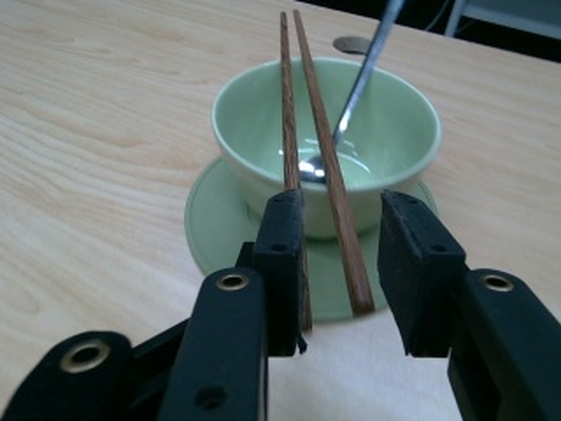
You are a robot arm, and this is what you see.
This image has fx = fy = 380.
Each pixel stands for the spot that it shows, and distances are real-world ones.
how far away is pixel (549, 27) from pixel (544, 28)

approximately 18mm

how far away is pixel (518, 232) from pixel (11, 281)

approximately 297mm

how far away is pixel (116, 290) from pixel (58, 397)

approximately 166mm

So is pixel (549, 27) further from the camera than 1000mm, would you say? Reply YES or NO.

YES

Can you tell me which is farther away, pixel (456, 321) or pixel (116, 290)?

pixel (116, 290)

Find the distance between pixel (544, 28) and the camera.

approximately 1435mm

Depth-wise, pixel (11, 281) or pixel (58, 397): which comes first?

pixel (58, 397)

